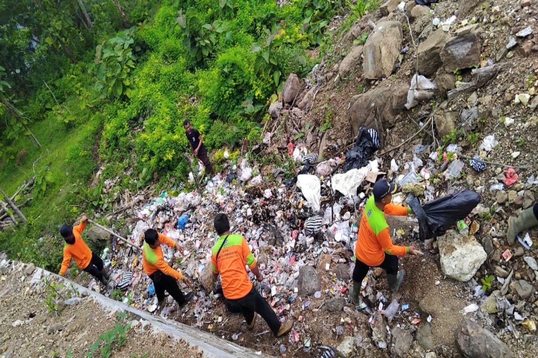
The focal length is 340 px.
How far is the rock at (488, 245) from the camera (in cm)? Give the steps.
Endpoints: (484, 236), (490, 254)
Real span ~ 17.9 cm
Apparent span = sqrt((490 - 484)**2 + (254 - 236)**2) = 19 px
Depth = focal length * real span / apparent span = 340 * 17.9 / 19 = 320.3 cm
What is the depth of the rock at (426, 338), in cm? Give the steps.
Endpoints: (425, 323), (431, 350)
Real span ~ 25.9 cm
Apparent span = sqrt((431 - 425)**2 + (350 - 323)**2) = 28 px
Depth = focal length * real span / apparent span = 340 * 25.9 / 28 = 314.5 cm
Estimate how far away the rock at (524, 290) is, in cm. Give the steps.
Endpoints: (517, 281), (530, 296)
Real span ~ 17.6 cm
Apparent span = sqrt((530 - 517)**2 + (296 - 281)**2) = 20 px
Depth = focal length * real span / apparent span = 340 * 17.6 / 20 = 299.2 cm
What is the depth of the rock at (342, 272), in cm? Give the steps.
Endpoints: (343, 263), (343, 280)
Real span ~ 20.9 cm
Apparent span = 280 - 263 = 17 px
Depth = focal length * real span / apparent span = 340 * 20.9 / 17 = 418.0 cm
